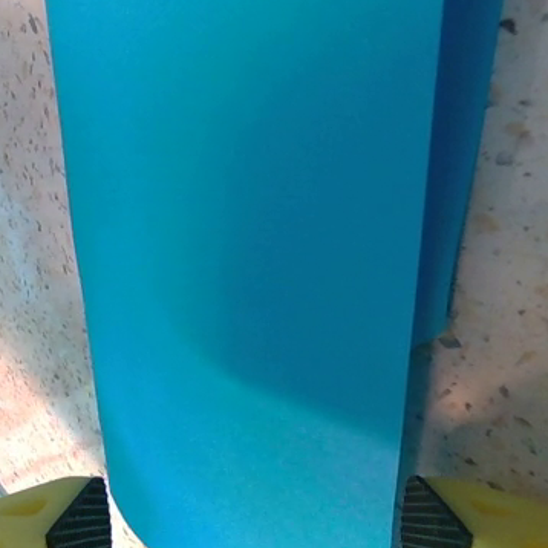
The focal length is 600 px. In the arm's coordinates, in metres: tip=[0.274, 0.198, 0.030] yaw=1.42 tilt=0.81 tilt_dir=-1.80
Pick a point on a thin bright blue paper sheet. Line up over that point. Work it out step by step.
Thin bright blue paper sheet: pixel (247, 55)
Spot straight below the gripper: (337, 448)
Offset right in the image: about -0.021 m
Offset up in the image: about 0.064 m
Image right, in the arm's axes = (cos(yaw), sin(yaw)) = (cos(1.42), sin(1.42)) = (0.150, 0.989)
Image up, in the arm's axes = (-sin(yaw), cos(yaw)) = (-0.989, 0.150)
Move = offset right * image right + offset up * image up = -0.021 * (0.150, 0.989) + 0.064 * (-0.989, 0.150) = (-0.066, -0.011) m
Target = tip + move = (0.274, 0.198) + (-0.066, -0.011) = (0.208, 0.187) m
Length of the move = sqrt((-0.066)^2 + (-0.011)^2) = 0.067 m
Lined up to begin with (within 0.02 m)? 0.067 >= 0.02, so no
